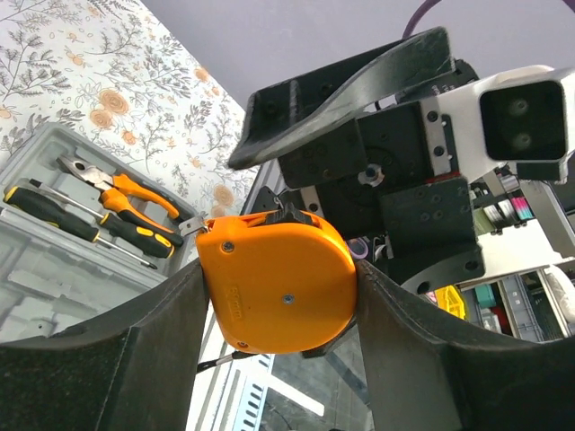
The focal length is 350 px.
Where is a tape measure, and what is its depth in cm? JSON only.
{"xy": [280, 278], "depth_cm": 13.1}
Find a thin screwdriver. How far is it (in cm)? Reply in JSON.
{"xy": [29, 201], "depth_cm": 31.8}
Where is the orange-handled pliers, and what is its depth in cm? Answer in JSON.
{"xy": [117, 188], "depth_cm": 39.9}
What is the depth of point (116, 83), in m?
0.491
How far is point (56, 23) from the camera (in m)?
0.455
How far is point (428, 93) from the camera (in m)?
0.197
